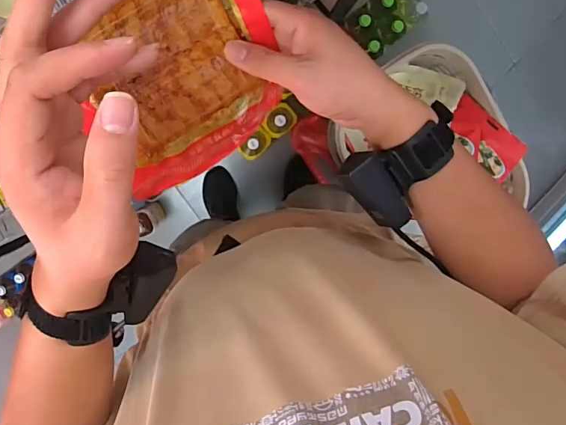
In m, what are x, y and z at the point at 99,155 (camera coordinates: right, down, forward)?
(-0.079, -0.023, 0.185)

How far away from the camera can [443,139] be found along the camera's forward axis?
0.355 m

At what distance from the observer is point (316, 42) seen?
1.093ft

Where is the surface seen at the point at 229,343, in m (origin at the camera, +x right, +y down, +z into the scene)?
(-0.033, 0.092, 0.312)

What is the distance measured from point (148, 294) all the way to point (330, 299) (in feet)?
0.416

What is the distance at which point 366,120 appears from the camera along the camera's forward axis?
1.157ft

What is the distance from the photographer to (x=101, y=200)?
18.8cm

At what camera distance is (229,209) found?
1.424m

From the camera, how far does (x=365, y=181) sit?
35.8 centimetres

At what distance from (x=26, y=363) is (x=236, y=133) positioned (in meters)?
0.259

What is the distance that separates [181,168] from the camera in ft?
1.290

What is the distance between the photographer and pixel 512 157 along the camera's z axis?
79.1cm

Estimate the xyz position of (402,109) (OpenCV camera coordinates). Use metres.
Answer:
(0.096, -0.076, 0.348)

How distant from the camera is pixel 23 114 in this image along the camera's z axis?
16.8cm
